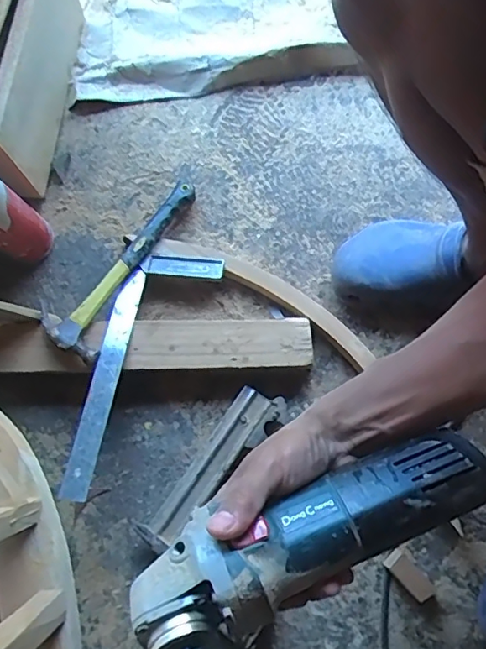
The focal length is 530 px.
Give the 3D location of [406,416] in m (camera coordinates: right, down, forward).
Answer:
(0.121, 0.067, 0.392)

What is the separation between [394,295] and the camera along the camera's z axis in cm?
62.3

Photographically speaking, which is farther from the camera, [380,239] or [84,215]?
[84,215]

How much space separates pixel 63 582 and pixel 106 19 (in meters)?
0.74

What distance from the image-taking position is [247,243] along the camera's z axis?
0.69 metres

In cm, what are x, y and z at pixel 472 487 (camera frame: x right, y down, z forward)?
(15.6, 11.1, 36.3)

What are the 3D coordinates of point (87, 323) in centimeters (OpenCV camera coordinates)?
(-18.2, -0.1, 62.7)

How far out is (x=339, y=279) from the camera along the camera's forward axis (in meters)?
0.64

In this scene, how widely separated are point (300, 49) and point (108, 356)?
488 mm

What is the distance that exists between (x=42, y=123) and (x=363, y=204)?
432 millimetres

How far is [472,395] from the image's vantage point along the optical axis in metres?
0.38

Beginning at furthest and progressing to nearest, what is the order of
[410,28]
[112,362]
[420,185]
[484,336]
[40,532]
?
[420,185] > [112,362] > [40,532] > [484,336] > [410,28]

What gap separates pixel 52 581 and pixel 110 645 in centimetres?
19.6

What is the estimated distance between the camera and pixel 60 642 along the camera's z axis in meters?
0.43

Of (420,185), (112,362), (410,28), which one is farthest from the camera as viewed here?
(420,185)

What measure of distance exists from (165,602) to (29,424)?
0.38 meters

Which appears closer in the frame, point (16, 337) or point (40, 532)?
point (40, 532)

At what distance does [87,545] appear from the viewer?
61.8 centimetres

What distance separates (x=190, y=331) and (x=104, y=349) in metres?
0.10

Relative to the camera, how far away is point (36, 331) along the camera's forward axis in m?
0.63

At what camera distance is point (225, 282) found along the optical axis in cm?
67.2

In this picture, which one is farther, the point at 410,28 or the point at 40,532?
the point at 40,532

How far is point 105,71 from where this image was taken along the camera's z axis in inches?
29.44
